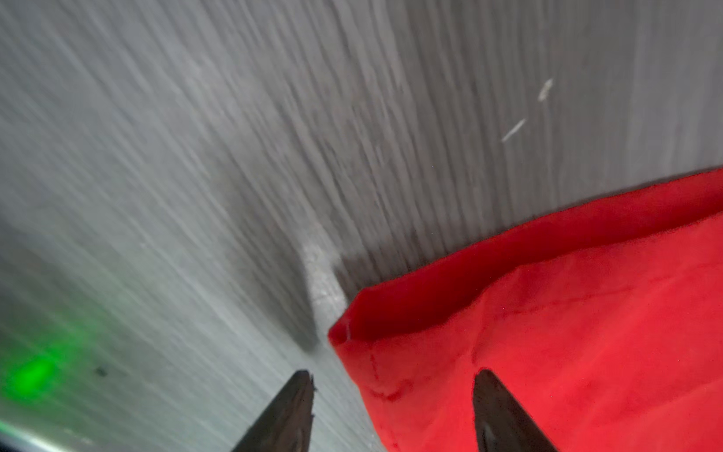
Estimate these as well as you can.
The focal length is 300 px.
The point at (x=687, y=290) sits 9.9 centimeters from the camera.
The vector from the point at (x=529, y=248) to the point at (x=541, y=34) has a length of 5.5 centimeters.
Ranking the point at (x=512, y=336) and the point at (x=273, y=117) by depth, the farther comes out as the point at (x=512, y=336).
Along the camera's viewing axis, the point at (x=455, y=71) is 6.5 centimeters out.
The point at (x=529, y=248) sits 8.9 centimeters from the camera.
